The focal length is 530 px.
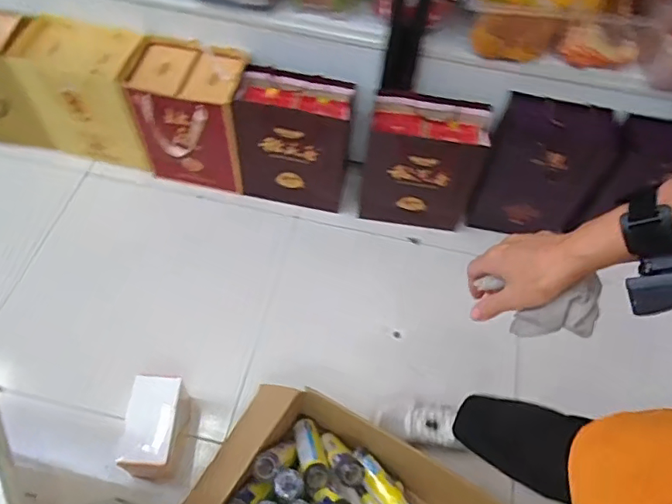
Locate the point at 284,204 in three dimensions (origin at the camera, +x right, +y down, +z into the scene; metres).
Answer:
(-0.138, -0.128, 1.421)

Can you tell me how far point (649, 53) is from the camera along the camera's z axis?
106.4 cm

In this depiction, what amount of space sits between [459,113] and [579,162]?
0.288 meters

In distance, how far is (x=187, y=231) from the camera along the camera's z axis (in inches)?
58.88

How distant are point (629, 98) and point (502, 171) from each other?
30.2 centimetres

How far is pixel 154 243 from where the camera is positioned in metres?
1.511

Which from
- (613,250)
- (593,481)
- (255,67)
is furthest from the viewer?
(255,67)

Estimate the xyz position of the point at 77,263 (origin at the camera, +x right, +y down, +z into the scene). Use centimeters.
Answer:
(-73.1, 3.2, 149.1)

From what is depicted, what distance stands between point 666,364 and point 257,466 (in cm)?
96.8

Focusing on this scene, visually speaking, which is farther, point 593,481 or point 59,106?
point 59,106

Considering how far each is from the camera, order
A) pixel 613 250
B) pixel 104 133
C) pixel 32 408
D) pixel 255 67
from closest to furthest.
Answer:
pixel 613 250 → pixel 32 408 → pixel 255 67 → pixel 104 133

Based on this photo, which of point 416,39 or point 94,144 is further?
point 94,144

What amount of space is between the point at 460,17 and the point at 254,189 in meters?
0.660

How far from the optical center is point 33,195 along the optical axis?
4.792ft

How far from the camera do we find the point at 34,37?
1.274m

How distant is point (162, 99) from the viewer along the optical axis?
119.1 centimetres

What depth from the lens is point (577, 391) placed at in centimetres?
131.7

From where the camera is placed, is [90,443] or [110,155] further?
[110,155]

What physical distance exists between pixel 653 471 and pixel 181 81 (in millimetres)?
1139

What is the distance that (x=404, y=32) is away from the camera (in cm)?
115.1

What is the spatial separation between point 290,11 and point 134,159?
1.994 feet

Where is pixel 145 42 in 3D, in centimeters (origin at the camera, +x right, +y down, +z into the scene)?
(-46.2, -50.9, 127.8)

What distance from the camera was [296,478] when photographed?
91.2 centimetres
